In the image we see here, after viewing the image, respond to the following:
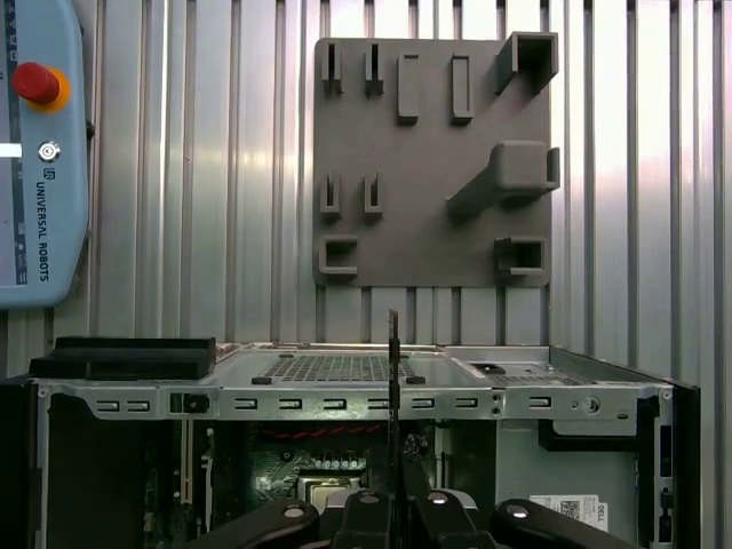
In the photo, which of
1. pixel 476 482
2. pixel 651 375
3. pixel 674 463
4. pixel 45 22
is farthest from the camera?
pixel 45 22

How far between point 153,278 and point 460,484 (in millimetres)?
301

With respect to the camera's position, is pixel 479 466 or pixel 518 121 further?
pixel 518 121

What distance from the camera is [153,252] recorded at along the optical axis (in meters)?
0.391

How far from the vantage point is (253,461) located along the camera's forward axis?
0.378 metres

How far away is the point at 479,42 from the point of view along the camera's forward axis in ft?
1.297

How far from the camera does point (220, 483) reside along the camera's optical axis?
31.7 cm

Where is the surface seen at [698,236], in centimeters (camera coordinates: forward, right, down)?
(40.1, 29.8, -4.0)

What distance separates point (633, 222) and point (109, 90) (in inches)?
18.76

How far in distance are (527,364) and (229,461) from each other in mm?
251

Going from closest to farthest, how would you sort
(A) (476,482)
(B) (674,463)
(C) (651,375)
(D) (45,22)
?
(B) (674,463) < (C) (651,375) < (A) (476,482) < (D) (45,22)

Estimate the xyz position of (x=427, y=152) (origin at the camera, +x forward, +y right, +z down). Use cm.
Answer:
(39.2, 5.4, -11.1)

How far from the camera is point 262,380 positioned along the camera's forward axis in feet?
0.772

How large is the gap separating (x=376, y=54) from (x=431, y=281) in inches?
7.75

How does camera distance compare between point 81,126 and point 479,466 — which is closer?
point 479,466

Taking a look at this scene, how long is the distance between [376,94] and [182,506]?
0.385m

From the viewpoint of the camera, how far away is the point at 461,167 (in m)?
0.392

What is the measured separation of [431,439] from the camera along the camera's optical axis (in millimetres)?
383

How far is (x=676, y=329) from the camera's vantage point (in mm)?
399

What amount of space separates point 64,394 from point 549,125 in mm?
407

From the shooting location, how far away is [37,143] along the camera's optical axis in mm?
356

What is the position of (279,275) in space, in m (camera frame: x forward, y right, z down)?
(0.393, -0.073, -0.005)

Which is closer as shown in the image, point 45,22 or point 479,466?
point 479,466
